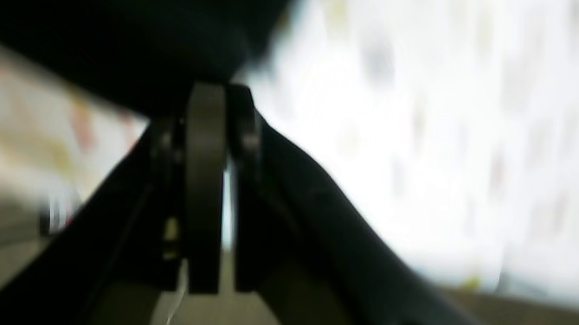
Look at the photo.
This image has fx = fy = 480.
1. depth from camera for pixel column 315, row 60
about 19.0 centimeters
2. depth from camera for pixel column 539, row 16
about 19.7 centimeters
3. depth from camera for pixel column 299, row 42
about 18.6 centimeters
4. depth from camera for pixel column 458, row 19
about 19.3 centimeters
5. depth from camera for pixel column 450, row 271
about 23.3 centimeters
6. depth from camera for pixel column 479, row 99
about 20.6 centimeters
